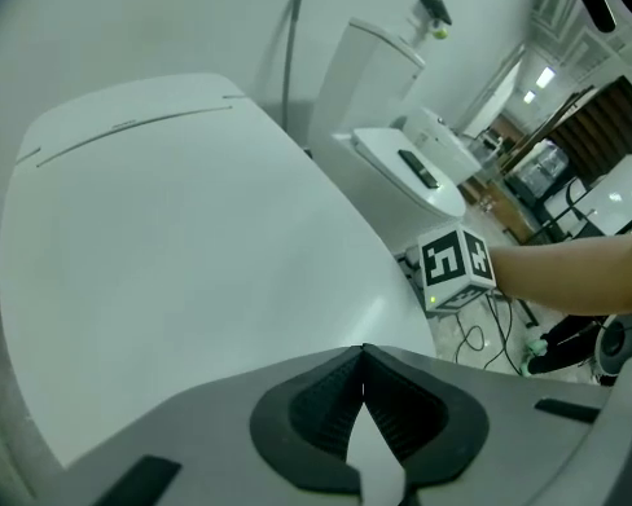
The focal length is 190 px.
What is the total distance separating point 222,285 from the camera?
0.153m

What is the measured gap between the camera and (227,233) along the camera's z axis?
175 millimetres

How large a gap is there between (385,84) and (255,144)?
51.6 centimetres

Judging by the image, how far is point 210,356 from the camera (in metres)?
0.127

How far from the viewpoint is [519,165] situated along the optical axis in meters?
1.750

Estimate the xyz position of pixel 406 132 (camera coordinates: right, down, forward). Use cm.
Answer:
(63.1, -89.9, 119.7)

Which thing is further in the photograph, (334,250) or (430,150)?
(430,150)

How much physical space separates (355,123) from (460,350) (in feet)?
3.561

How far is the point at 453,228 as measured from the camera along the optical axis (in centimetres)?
16.9

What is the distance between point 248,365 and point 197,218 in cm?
13.3

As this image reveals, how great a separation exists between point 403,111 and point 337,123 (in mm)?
1112

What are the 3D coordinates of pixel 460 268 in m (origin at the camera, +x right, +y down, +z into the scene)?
(0.135, 0.016, 0.153)

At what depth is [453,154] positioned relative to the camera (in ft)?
3.261

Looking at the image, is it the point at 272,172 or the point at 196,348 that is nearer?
the point at 196,348

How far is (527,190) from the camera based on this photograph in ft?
5.471

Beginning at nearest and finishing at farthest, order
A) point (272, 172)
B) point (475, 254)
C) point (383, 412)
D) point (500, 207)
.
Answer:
1. point (383, 412)
2. point (475, 254)
3. point (272, 172)
4. point (500, 207)

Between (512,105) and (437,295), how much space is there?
234.05 inches

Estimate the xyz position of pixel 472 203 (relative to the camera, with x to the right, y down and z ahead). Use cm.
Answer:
(173.7, -56.2, 173.4)

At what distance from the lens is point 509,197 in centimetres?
157.5

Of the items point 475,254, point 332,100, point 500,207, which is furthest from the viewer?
point 500,207

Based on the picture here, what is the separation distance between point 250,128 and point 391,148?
458mm

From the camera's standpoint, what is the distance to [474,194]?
5.503 ft

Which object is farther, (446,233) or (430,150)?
(430,150)
